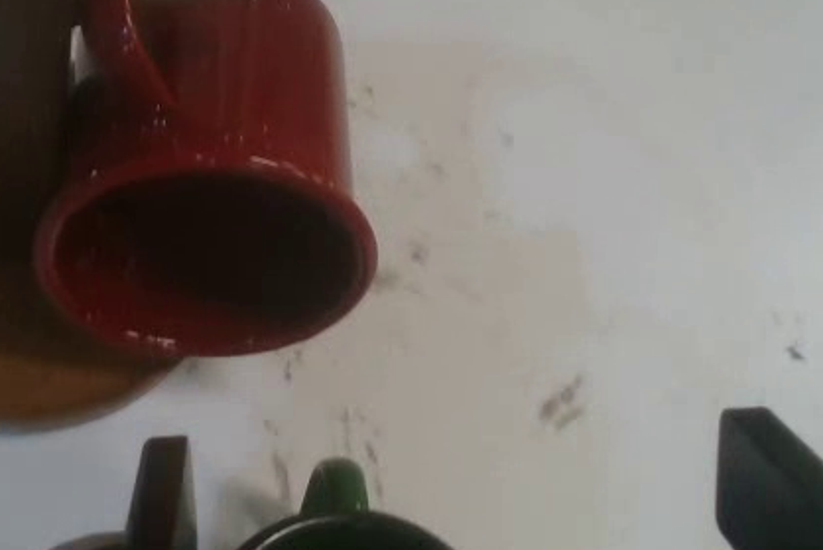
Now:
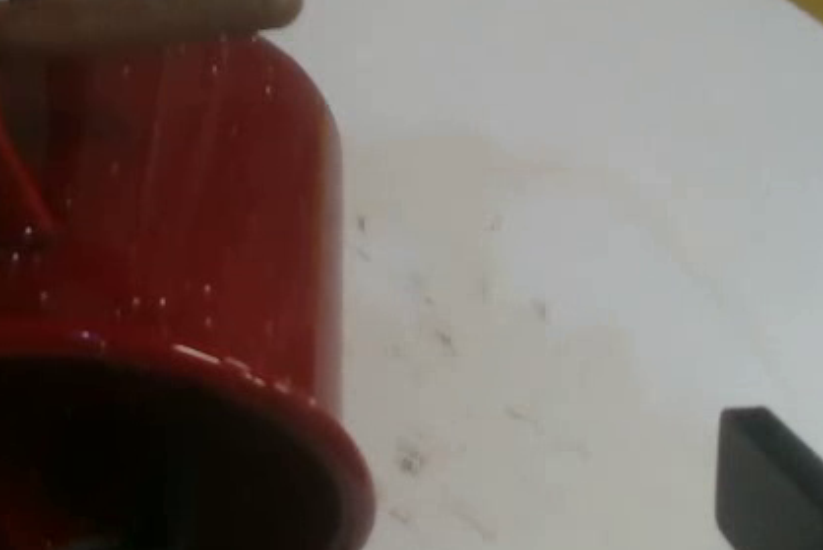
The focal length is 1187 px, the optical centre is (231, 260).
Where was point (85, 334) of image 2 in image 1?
[201, 157]
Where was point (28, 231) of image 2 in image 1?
[158, 107]
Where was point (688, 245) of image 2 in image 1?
[623, 77]
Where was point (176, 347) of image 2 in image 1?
[252, 158]
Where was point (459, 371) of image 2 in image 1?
[451, 186]
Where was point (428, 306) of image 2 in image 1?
[425, 143]
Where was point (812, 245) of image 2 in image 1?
[723, 67]
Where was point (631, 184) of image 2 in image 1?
[577, 36]
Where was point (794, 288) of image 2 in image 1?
[708, 101]
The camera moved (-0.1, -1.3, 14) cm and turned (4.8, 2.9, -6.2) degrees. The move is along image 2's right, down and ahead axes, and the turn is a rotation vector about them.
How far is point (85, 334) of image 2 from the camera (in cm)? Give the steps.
In image 1: (201, 157)
Lens distortion: small
With the camera's turn undone = (201, 157) rotated by (-4.8, -2.9, 6.2) degrees = (147, 251)
Parallax in y = 251 − 334 = -83 px
Pixels from centre = 251 − 260 = -9 px
Depth = (focal length × move down − pixels from centre × move ahead) ÷ parallax = (1187 × (-1.3) − (-9) × 14) ÷ (-83) = (-1543.1 − (-126)) ÷ (-83) = -1417.1 ÷ (-83) = 17.1 cm
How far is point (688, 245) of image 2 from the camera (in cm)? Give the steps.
In image 1: (623, 77)
Lens distortion: small
With the camera's turn undone = (623, 77) rotated by (-4.8, -2.9, 6.2) degrees = (566, 219)
Parallax in x = 566 − 688 = -122 px
Pixels from centre = 566 − 231 = 335 px
Depth = (focal length × move right − pixels from centre × move ahead) ÷ parallax = (1187 × (-0.1) − 335 × 14) ÷ (-122) = (-118.7 − 4690) ÷ (-122) = -4808.7 ÷ (-122) = 39.4 cm
